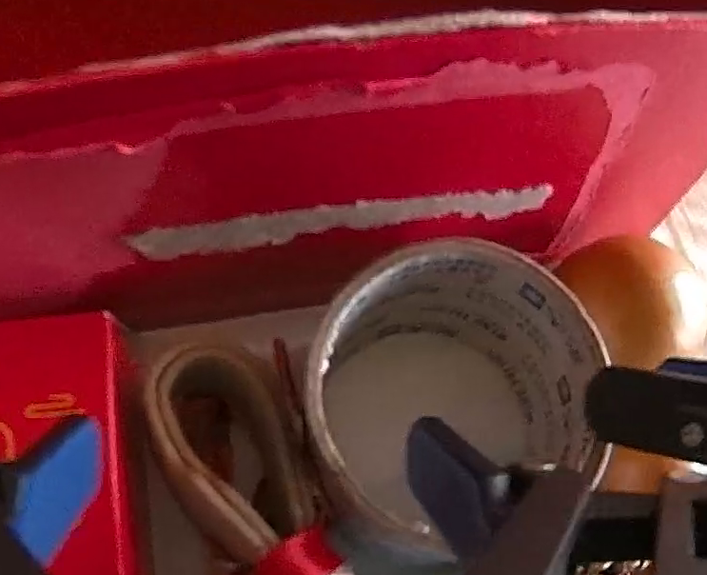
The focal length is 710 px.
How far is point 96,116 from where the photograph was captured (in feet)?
0.427

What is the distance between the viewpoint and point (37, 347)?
7.41 inches

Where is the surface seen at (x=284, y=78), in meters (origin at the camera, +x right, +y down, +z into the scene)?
(-0.013, -0.040, 0.133)

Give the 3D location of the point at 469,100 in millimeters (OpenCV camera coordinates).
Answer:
(26, -41, 152)

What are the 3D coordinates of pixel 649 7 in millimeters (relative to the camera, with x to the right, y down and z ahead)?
(107, -97, 222)

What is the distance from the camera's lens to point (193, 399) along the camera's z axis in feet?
0.673

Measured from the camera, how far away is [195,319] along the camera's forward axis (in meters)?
0.228

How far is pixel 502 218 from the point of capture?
0.211 metres

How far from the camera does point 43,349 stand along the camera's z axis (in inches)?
7.40

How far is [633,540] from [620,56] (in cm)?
10.9

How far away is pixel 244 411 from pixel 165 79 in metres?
0.106

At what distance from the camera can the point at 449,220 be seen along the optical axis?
8.00 inches

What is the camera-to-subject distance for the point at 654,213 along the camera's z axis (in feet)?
0.779

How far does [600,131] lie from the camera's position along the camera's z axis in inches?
7.04
